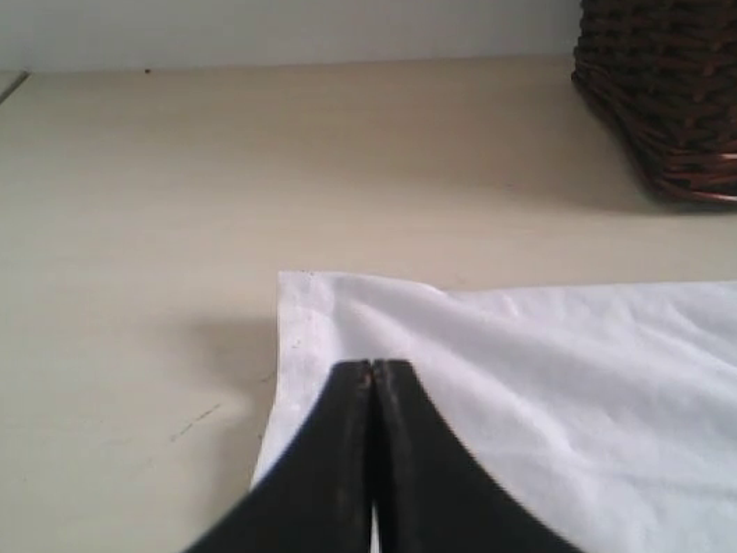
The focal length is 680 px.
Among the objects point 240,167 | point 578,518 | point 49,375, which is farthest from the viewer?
point 240,167

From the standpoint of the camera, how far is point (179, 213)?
0.46 metres

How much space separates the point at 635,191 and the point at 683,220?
0.04m

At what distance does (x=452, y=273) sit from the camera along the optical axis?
1.315 feet

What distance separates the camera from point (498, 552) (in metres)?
0.07

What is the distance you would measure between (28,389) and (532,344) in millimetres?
248

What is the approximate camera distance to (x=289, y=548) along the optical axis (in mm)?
67

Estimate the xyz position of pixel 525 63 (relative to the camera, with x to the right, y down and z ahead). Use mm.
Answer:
(148, -200, 634)

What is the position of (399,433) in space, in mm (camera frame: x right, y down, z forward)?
(4, 20, 91)

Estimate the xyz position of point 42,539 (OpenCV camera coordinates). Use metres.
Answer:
(-0.130, 0.104, 0.283)

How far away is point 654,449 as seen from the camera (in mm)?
293

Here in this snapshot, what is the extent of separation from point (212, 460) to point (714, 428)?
0.21m

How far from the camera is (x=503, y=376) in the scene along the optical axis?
0.33m

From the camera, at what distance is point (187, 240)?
1.435 ft

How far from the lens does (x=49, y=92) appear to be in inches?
24.67

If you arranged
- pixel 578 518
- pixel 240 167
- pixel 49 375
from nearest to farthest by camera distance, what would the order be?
pixel 578 518
pixel 49 375
pixel 240 167

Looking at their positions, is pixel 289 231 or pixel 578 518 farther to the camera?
pixel 289 231

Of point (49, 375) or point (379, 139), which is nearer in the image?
point (49, 375)

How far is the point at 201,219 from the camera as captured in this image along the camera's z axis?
0.46 meters

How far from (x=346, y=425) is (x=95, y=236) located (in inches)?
15.57

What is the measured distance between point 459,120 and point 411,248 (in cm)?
17.6

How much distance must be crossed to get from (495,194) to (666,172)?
10.7 centimetres

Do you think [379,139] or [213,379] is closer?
[213,379]
